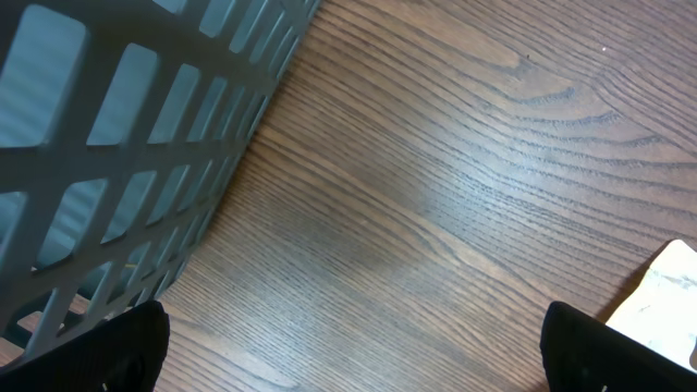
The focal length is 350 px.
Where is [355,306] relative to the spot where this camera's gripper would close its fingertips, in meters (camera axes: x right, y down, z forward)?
(0.005, 0.047, 0.167)

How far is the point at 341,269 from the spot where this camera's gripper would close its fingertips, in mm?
165

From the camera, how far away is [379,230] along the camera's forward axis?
252 millimetres

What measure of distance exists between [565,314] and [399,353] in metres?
0.203

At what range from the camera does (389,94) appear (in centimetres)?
23.9

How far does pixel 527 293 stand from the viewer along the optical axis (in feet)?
0.810

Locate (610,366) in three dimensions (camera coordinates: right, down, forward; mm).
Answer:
(49, 32, 66)

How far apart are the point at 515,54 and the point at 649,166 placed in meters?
0.113

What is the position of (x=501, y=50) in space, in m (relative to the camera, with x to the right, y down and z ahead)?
(0.098, -0.095, 0.228)

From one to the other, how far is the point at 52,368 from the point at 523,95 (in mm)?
255

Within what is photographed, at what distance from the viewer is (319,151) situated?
249mm

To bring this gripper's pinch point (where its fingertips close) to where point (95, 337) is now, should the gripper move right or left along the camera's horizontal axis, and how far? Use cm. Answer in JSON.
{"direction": "left", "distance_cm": 5.2}

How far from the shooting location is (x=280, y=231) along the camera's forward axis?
0.260 meters

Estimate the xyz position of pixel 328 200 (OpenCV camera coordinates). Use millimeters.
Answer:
(-15, 3, 253)

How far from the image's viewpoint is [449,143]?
239 mm

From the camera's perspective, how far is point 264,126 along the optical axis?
0.824 ft

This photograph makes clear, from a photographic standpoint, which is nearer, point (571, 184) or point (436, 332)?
point (571, 184)

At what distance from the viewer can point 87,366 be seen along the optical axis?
0.223ft

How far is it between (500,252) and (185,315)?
9.59 inches

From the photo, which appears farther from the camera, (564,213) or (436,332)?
(436,332)

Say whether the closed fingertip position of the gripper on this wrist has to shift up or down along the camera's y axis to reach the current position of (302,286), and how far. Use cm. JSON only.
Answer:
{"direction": "down", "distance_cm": 3.3}

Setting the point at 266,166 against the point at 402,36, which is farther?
the point at 266,166

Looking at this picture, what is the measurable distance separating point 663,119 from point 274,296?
0.949ft

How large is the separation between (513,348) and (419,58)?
8.47 inches

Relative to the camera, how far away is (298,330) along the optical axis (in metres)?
0.269
